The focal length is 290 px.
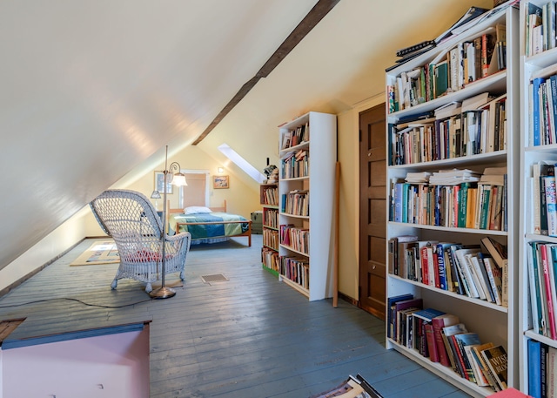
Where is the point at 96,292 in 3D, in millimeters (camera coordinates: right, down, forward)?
(-2086, 1065, 3359)

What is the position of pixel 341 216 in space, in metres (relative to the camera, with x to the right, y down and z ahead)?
(0.70, 0.19, 3.25)

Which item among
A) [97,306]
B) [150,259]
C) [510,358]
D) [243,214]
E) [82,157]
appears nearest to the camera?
[510,358]

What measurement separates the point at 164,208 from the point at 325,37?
2.35 metres

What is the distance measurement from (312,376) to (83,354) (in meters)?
1.97

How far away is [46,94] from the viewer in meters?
0.87

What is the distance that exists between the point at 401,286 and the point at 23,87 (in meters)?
2.32

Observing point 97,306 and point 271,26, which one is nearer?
point 271,26

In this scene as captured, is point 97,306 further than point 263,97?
No

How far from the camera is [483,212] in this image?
61.4 inches

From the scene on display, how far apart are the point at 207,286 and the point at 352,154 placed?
2340 millimetres

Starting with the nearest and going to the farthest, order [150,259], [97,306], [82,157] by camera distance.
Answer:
1. [82,157]
2. [97,306]
3. [150,259]

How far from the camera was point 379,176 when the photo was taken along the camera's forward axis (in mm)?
2703

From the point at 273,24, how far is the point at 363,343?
100 inches

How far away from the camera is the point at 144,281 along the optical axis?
3.44m

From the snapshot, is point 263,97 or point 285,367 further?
point 263,97

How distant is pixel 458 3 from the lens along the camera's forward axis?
1.76 metres

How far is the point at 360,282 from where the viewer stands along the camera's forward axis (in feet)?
9.71

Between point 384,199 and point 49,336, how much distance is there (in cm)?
300

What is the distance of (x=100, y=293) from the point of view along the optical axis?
10.9ft

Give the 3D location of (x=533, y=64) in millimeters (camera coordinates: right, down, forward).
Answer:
(1172, -619, 1347)

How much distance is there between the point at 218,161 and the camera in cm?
859

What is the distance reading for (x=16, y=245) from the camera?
2.39 m
